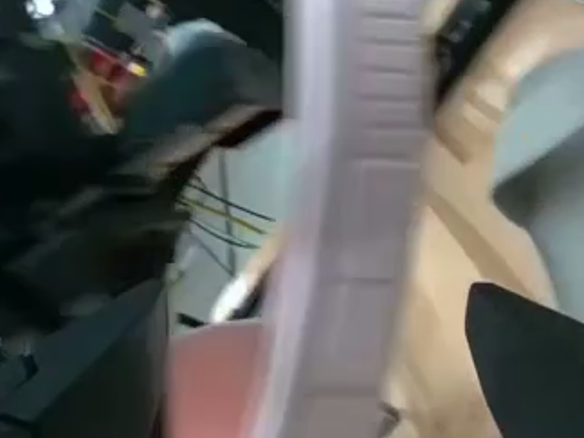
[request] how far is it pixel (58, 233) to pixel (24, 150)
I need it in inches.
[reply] 1.0 in
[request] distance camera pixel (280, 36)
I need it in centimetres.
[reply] 52.5 cm
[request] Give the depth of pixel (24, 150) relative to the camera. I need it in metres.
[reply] 0.165 m
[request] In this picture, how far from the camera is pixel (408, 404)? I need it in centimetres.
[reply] 42.4 cm
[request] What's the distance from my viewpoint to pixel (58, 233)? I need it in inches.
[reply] 6.7 in
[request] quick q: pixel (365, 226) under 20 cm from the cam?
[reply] yes
